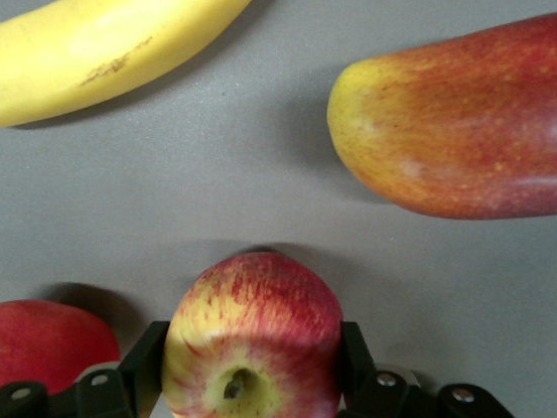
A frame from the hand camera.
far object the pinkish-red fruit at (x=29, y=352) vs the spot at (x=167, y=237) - the spot at (x=167, y=237)
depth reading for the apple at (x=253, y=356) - 12.8 cm
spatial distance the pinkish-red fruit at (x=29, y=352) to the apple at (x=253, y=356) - 9.3 cm
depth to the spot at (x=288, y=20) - 16.1 cm
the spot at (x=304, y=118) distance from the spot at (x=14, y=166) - 14.4 cm
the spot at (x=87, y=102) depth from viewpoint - 15.3 cm
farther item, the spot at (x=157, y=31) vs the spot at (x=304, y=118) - the spot at (x=304, y=118)
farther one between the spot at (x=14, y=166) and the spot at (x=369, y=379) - the spot at (x=14, y=166)
